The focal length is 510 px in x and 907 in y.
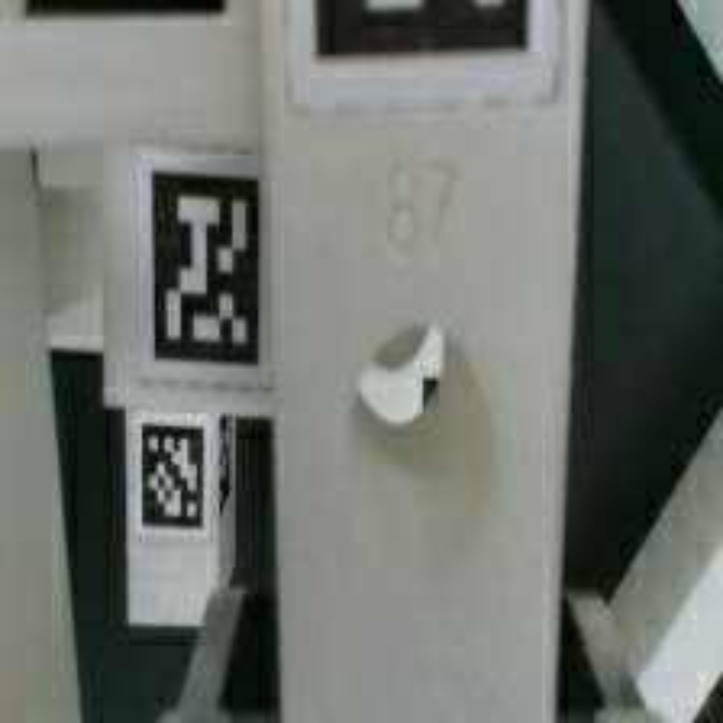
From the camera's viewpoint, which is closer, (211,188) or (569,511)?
(211,188)

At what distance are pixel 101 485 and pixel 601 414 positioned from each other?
0.639ft

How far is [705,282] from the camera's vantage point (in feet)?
0.630

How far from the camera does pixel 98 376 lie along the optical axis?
19.6 centimetres

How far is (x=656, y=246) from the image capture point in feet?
0.626

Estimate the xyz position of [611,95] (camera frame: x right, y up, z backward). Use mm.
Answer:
(89, 53, -186)

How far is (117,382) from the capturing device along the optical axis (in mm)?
98

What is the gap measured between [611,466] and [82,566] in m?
0.209

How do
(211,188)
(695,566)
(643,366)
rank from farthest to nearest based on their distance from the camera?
(643,366)
(695,566)
(211,188)

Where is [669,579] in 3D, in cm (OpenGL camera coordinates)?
(10.7, -4.4, -18.1)

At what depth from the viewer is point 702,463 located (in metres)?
0.188

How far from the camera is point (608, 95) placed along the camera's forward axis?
0.187 m

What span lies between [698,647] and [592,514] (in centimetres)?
4.2

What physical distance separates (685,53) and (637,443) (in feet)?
0.271

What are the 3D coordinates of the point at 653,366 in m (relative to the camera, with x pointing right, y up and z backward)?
(0.109, -0.002, -0.195)

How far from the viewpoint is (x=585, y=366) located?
19.5 centimetres

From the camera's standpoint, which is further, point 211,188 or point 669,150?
point 669,150

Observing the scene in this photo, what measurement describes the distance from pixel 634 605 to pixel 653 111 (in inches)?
4.03

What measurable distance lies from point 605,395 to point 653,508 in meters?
0.033

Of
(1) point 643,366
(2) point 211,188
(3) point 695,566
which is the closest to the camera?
(2) point 211,188

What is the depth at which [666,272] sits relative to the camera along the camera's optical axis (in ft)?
0.629

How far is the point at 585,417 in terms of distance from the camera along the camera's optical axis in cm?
19.7
